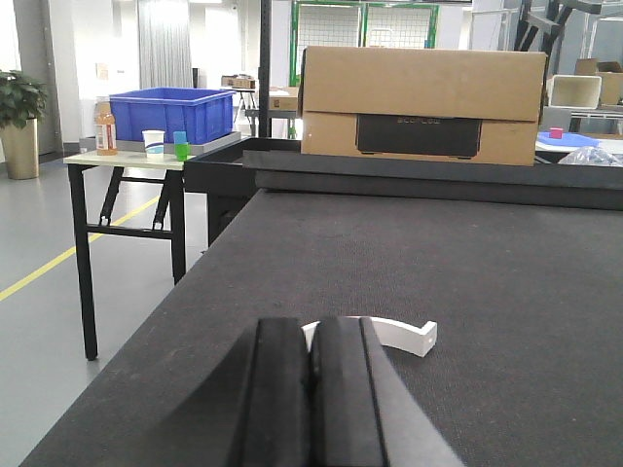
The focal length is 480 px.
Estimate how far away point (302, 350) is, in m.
0.095
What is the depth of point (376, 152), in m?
1.033
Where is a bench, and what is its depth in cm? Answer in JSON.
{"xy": [488, 282], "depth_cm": 56.9}
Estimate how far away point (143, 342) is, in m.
0.461
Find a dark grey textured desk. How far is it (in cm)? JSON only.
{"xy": [467, 272], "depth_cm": 59.9}
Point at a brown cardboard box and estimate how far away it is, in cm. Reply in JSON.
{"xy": [419, 96], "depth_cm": 99.7}
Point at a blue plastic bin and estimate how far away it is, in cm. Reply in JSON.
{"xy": [170, 111], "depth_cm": 169.9}
